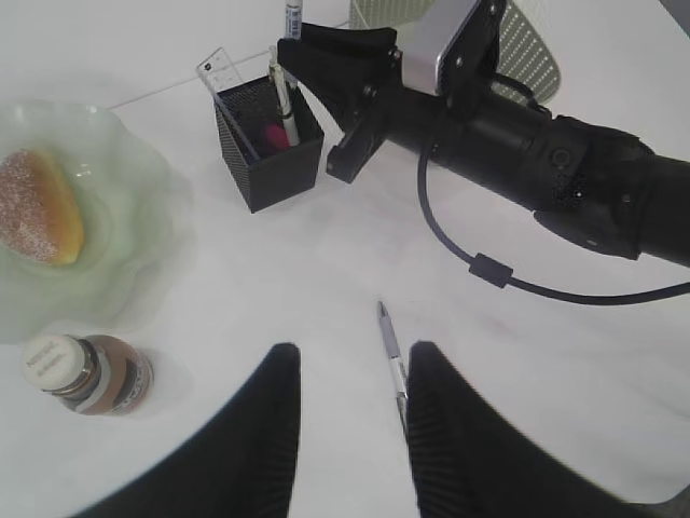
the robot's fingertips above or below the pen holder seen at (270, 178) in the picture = below
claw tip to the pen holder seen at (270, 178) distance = 14.6in
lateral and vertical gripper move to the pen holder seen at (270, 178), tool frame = left: 2.9in, down: 1.8in
